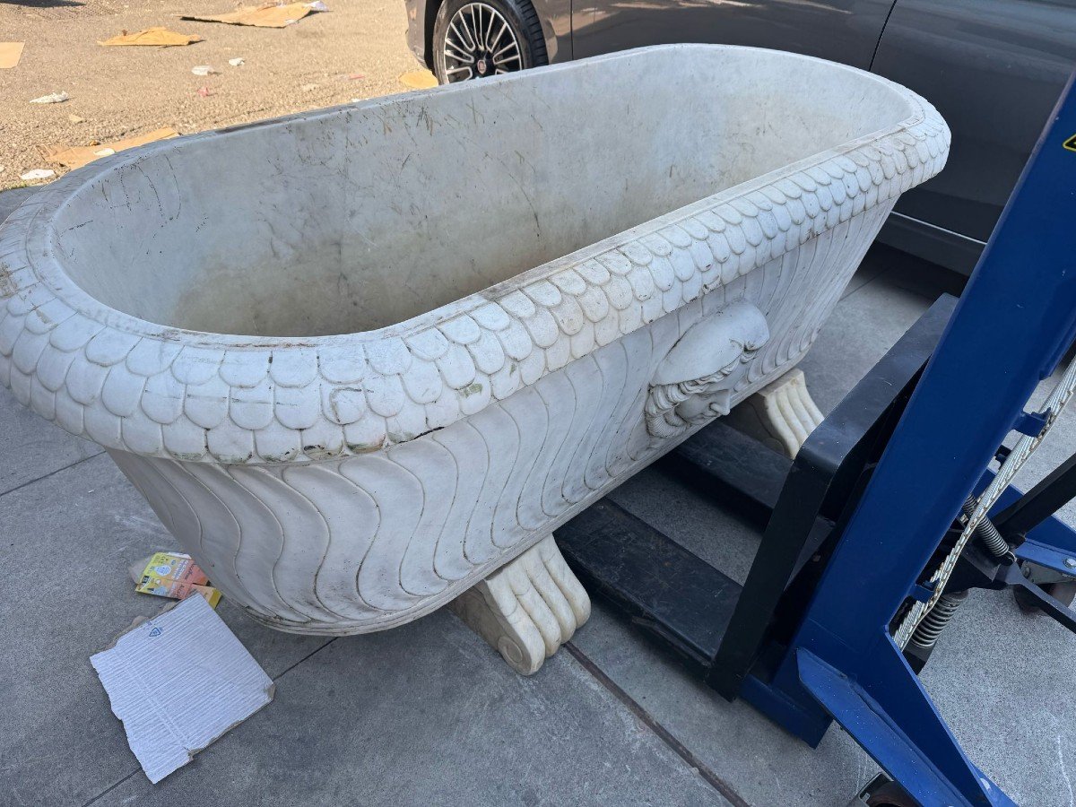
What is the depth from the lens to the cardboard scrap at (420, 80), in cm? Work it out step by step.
Edges: (400, 83), (435, 78)
Real span parallel to the image plane ~ 21.3 cm
Apparent span = sqrt((435 - 400)**2 + (83 - 78)**2) = 35 px
Focal length ~ 720 px
Depth = focal length * real span / apparent span = 720 * 21.3 / 35 = 438.2 cm
